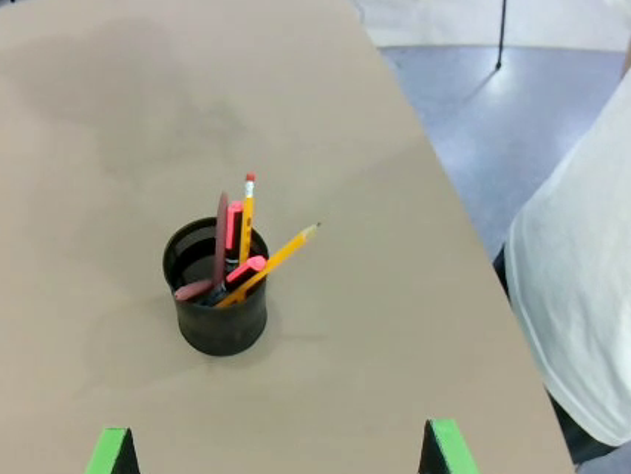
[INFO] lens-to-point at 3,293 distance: 47.4 cm
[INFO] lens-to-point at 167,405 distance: 43.4 cm
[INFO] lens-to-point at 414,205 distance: 58.4 cm
